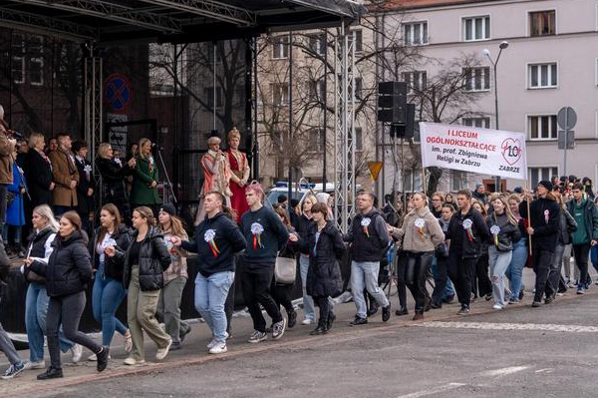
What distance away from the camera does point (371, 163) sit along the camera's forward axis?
83.9 feet

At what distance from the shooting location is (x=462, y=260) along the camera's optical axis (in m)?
15.8

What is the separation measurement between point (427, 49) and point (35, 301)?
60.7 metres

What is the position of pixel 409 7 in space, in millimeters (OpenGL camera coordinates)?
(6874, 11943, -69555)

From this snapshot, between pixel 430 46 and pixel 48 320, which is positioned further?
pixel 430 46

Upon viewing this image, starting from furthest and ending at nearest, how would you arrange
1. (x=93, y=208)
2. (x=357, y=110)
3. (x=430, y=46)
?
1. (x=430, y=46)
2. (x=357, y=110)
3. (x=93, y=208)

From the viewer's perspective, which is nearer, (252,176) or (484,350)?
(484,350)

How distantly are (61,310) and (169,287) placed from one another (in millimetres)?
1756

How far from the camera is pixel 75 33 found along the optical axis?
65.4 feet

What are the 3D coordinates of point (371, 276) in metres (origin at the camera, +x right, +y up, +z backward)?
(0.93, -1.00, -14.43)

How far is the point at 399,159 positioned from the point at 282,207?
44575mm

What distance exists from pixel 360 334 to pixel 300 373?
3184mm

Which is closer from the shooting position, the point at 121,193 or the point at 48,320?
the point at 48,320

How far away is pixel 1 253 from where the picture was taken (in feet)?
34.2

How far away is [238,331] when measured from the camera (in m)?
14.6

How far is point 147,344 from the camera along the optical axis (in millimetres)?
13274

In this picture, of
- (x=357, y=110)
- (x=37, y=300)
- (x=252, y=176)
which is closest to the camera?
(x=37, y=300)

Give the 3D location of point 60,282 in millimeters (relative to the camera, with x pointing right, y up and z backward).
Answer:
(-2255, -791, -10539)

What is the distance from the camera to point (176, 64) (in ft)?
68.0

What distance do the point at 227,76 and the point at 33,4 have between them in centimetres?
417

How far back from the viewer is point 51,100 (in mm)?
19492

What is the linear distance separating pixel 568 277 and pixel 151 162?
8.09m

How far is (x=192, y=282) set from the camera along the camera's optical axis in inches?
612
